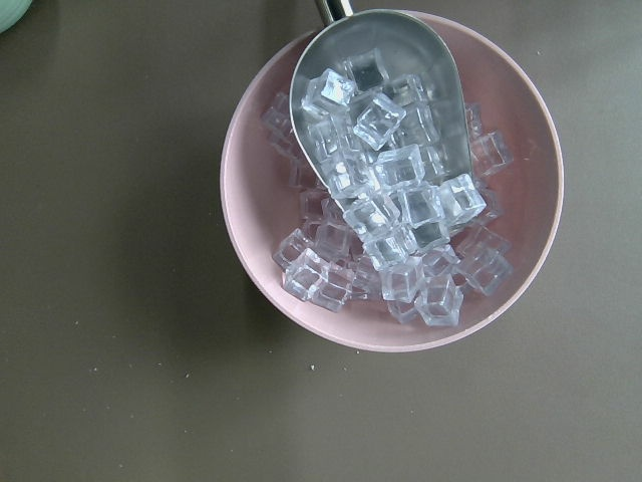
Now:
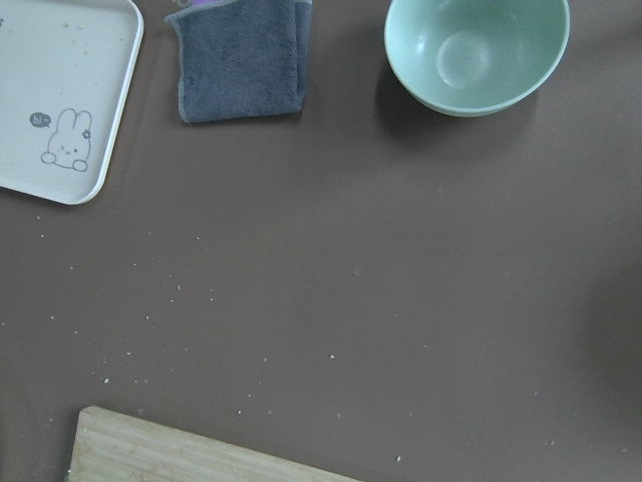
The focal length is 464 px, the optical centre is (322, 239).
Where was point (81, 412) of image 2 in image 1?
out of view
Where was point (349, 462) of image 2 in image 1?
out of view
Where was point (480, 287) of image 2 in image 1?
[18, 223]
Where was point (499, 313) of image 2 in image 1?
[38, 247]
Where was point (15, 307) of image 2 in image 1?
out of view
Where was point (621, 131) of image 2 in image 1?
[138, 49]
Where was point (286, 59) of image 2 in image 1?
out of view
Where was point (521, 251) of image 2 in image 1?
[54, 181]
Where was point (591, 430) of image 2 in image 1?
[131, 348]
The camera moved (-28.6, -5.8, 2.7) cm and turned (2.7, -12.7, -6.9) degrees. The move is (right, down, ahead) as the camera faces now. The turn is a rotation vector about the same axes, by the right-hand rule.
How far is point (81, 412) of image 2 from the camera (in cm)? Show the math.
In image 1: out of view, so can't triangulate
Estimated depth ~ 44.1 cm
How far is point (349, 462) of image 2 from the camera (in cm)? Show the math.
In image 1: out of view, so can't triangulate
Estimated depth ~ 39.8 cm
